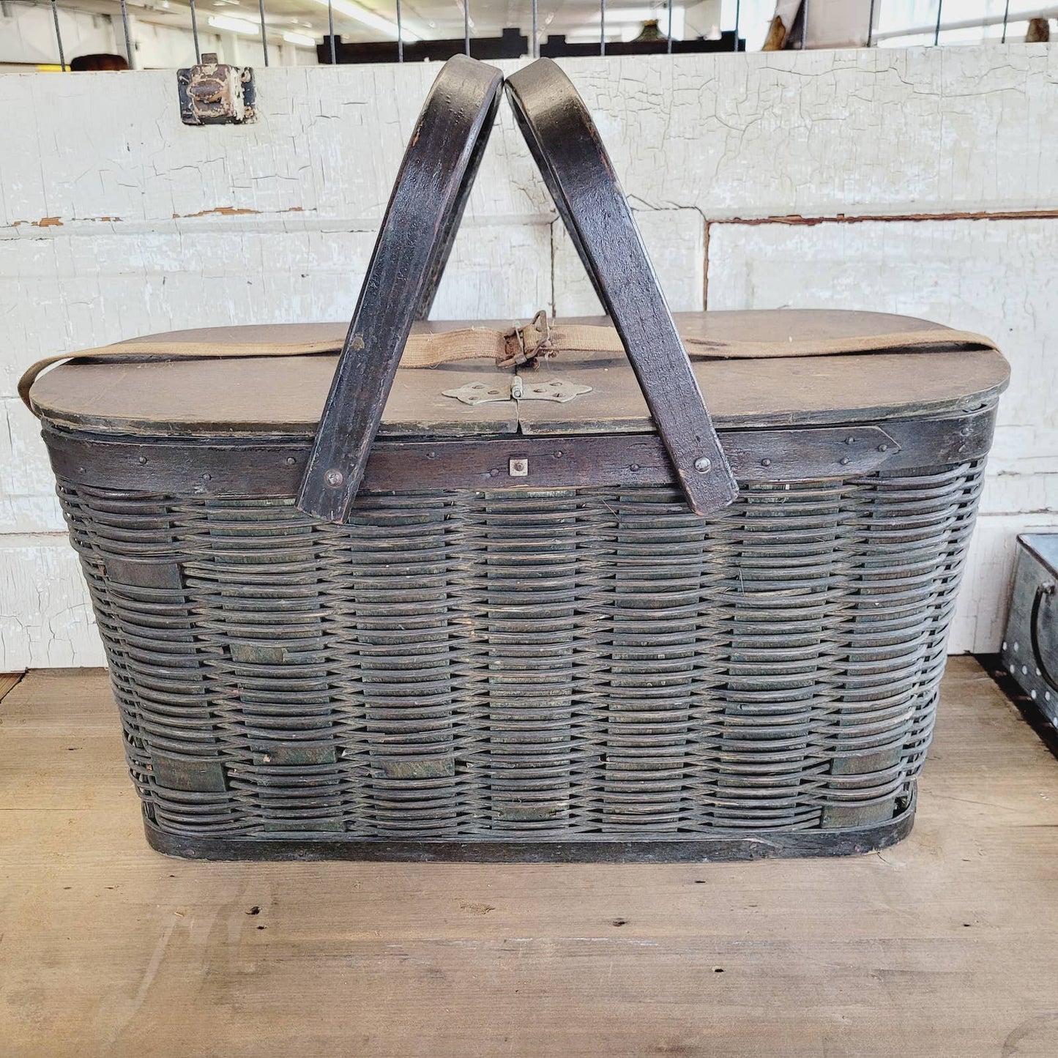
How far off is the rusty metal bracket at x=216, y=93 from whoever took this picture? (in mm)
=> 917 millimeters
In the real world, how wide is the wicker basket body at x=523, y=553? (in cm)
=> 44.4 centimeters
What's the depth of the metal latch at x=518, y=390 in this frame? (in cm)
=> 71.0 centimeters
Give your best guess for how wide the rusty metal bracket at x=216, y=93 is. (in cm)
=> 5.1 centimeters
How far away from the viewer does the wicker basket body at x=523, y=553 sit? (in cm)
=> 70.4 centimeters
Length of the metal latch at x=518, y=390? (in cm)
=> 7.5 centimeters
